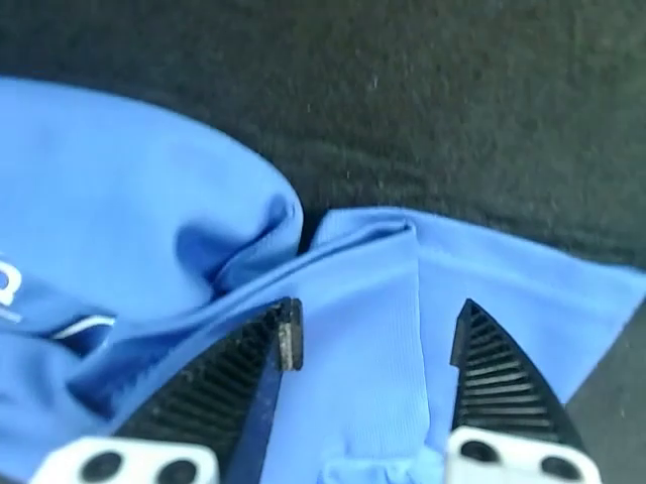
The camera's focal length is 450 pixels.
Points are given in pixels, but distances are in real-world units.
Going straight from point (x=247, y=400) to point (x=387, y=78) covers 8.9cm.
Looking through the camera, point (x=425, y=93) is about 12.6cm away.
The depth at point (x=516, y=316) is 14.5cm.
